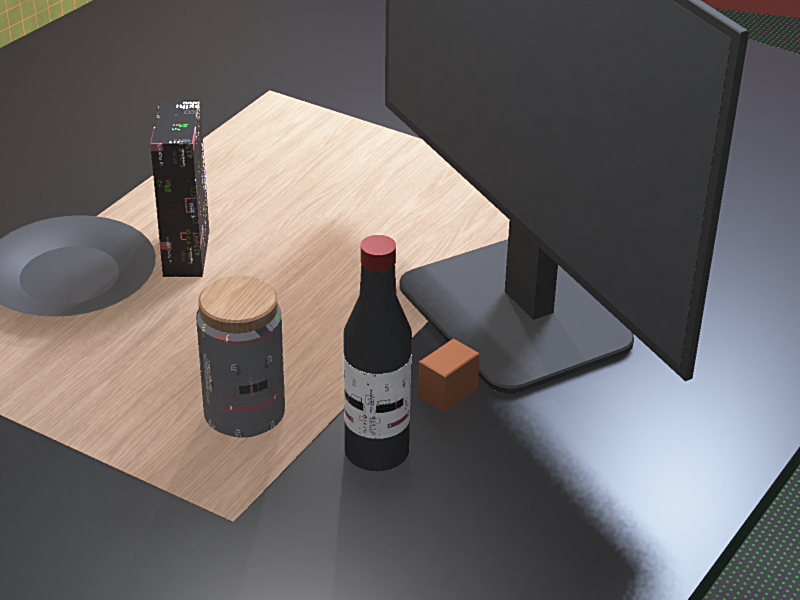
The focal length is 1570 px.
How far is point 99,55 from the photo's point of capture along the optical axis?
2067mm

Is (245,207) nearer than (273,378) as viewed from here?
No

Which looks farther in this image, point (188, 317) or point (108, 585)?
point (188, 317)

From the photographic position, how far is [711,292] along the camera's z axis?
1665 millimetres

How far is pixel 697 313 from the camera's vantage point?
1325 mm

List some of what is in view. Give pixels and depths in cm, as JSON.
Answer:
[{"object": "bottle", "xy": [377, 364], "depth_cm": 136.1}, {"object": "plate", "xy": [72, 265], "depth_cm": 167.9}]

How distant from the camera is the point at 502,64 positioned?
1491 mm

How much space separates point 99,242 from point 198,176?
15.8 centimetres

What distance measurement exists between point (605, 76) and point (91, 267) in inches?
24.60

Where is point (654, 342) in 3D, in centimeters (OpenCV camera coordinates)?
(22.6, 3.8, 139.4)

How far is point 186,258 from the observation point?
1.66 meters

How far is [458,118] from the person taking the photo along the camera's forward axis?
5.253ft

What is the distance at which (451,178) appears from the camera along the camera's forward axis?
1836 mm

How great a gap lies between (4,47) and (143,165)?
365 mm

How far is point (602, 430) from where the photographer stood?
1.49 meters

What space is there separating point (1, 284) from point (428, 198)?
1.598ft

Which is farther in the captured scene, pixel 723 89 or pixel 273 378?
pixel 273 378

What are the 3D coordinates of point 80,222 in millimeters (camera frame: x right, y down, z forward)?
(-350, -85, 1724)
